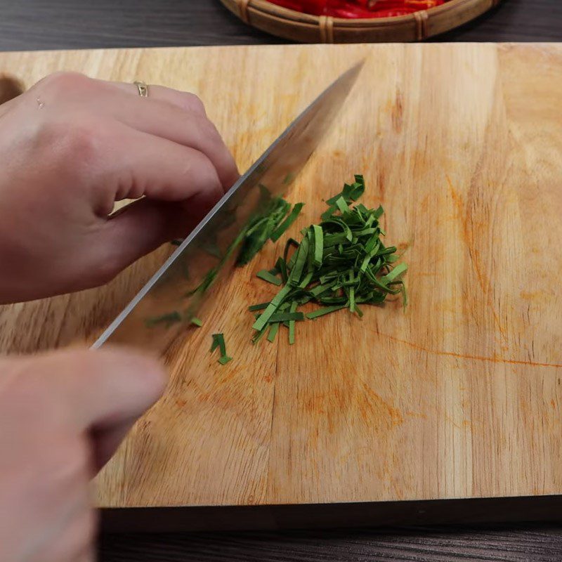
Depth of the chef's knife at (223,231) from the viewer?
0.521 m or so.
